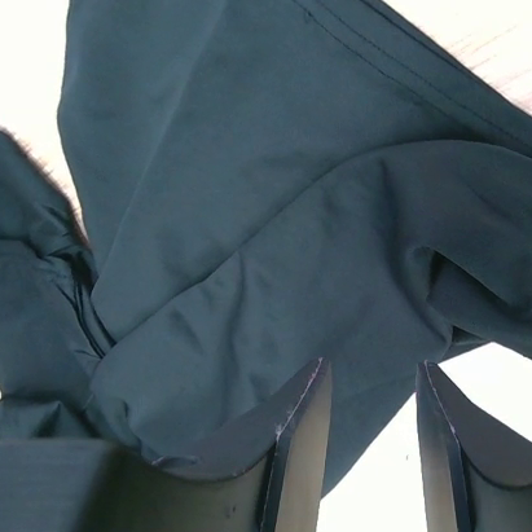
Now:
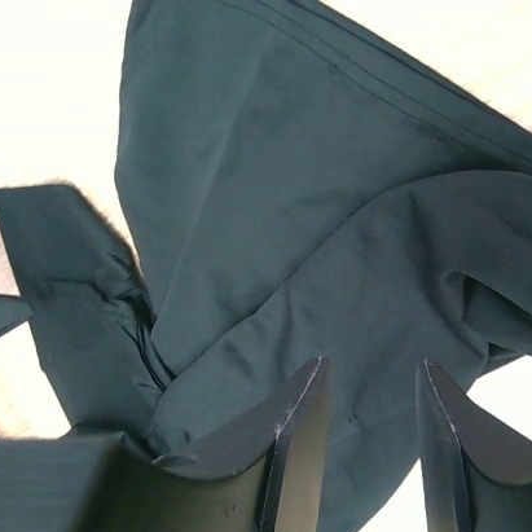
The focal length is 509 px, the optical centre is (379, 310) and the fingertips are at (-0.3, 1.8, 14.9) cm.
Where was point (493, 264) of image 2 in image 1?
[465, 242]
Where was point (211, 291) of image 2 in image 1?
[159, 253]
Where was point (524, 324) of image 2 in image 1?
[493, 308]
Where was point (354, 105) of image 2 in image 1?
[328, 59]
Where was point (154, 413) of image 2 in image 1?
[91, 382]
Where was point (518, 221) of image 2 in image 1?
[495, 199]
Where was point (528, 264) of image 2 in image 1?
[502, 245]
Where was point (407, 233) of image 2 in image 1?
[375, 203]
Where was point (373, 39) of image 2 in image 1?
out of view
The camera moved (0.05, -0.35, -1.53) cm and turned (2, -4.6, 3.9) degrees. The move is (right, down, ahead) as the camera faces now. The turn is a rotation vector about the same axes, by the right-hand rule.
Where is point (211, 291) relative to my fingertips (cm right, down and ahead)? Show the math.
Same point in image 1: (159, 253)
Lens distortion: small
Corrected for the turn = (159, 253) rotated by (-2, 4.6, -3.9) degrees = (204, 286)
Disparity in x = 204 − 211 = -7 px, too small to triangulate
Depth ≈ 32.7 cm
Right of the camera = (x − centre x) × depth ÷ focal length = (211 − 379) × 32.7 ÷ 509 = -10.8 cm
Down from the camera = (y − centre y) × depth ÷ focal length = (291 − 310) × 32.7 ÷ 509 = -1.2 cm
From the fingertips = (right, down, depth) − fingertips = (-10.8, -1.2, 32.7) − (-0.3, 1.8, 14.9) = (-10.5, -3.0, 17.8) cm
Is that point where the fingertips would close? no
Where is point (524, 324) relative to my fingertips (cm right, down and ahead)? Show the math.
Same point in image 1: (493, 308)
Lens distortion: small
Corrected for the turn = (493, 308) rotated by (-2, 4.6, -3.9) degrees = (537, 317)
Disparity in x = 537 − 524 = 13 px
Pixels from centre = 537 − 379 = 158 px
Depth = (focal length × move right − pixels from centre × move ahead) ÷ disparity = (509 × 0.05 − 158 × (-1.53)) ÷ 13 = (25.45 − (-241.74)) ÷ 13 = 267.19 ÷ 13 = 20.6 cm
Right of the camera = (x − centre x) × depth ÷ focal length = (524 − 379) × 20.6 ÷ 509 = 5.9 cm
Down from the camera = (y − centre y) × depth ÷ focal length = (324 − 310) × 20.6 ÷ 509 = 0.6 cm
From the fingertips = (right, down, depth) − fingertips = (5.9, 0.6, 20.6) − (-0.3, 1.8, 14.9) = (6.2, -1.2, 5.7) cm
Is that point where the fingertips would close? no
